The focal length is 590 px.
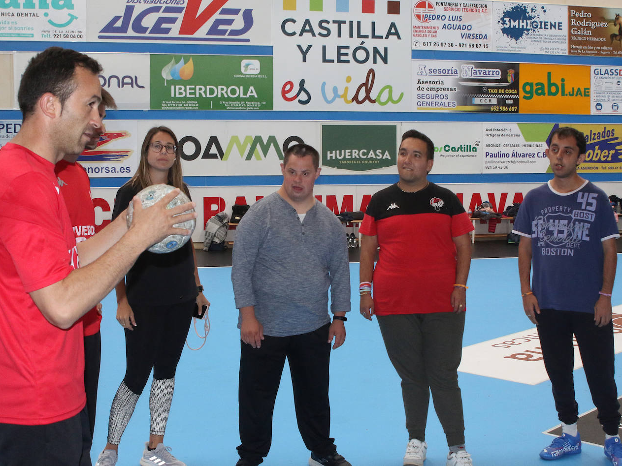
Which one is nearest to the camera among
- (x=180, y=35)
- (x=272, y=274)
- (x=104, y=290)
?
(x=104, y=290)

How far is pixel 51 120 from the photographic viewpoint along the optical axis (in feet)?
5.62

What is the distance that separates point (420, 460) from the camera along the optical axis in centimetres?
326

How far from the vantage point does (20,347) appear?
1.64 meters

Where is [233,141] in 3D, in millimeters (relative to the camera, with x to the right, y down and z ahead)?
(-1660, -1966, 12546)

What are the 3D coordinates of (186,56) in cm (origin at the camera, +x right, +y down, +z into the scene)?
(-263, -373, 1237)

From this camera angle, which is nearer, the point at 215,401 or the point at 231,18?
the point at 215,401

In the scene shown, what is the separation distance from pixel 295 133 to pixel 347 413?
9479mm

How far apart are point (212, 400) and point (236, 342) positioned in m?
1.48

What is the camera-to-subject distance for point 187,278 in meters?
3.31

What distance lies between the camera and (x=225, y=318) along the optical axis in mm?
6603

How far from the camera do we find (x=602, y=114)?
562 inches

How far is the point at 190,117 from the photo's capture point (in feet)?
40.8

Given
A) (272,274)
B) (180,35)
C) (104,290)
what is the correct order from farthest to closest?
(180,35)
(272,274)
(104,290)

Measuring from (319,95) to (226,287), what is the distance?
6082 millimetres

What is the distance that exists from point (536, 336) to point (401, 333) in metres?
2.94

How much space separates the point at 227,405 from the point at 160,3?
1034 cm

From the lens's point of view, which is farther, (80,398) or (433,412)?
(433,412)

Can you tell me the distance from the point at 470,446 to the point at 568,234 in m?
1.38

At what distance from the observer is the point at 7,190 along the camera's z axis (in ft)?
5.12

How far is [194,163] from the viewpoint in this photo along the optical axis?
40.6 feet

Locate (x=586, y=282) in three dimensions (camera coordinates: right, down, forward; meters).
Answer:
(1.57, 0.28, 3.37)

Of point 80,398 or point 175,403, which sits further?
point 175,403
